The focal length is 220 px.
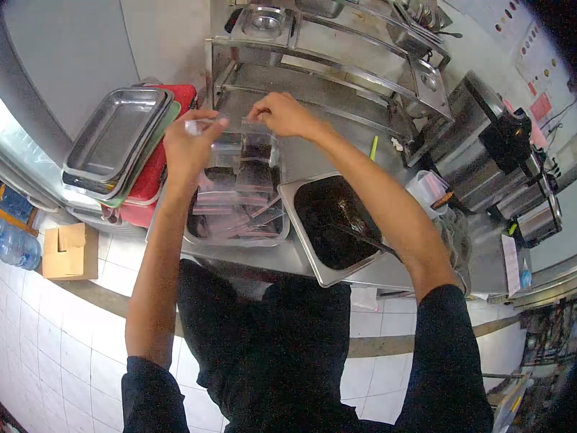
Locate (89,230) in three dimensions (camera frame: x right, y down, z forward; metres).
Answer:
(-1.188, 0.077, 0.928)

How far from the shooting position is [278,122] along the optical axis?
319 mm

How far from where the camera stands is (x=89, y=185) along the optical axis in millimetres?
326

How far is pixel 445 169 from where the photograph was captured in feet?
1.83

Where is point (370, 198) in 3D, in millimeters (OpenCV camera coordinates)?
(113, -25, 288)

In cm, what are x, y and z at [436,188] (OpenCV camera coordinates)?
(39.5, -7.7, 48.8)

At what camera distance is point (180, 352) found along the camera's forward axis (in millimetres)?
938

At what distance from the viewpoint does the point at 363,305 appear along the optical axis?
995 mm

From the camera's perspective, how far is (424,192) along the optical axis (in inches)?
19.63

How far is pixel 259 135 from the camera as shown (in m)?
0.42

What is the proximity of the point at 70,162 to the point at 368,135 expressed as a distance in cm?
82.5

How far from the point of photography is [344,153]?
291 mm

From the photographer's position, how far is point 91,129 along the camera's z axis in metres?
0.33
